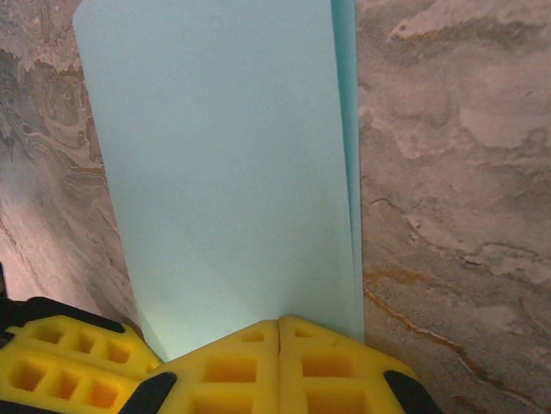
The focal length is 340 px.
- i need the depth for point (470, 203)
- 0.060 m
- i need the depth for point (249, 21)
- 0.082 m
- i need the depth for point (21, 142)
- 0.196 m
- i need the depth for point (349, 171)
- 0.073 m
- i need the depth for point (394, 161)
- 0.067 m
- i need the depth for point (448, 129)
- 0.060 m
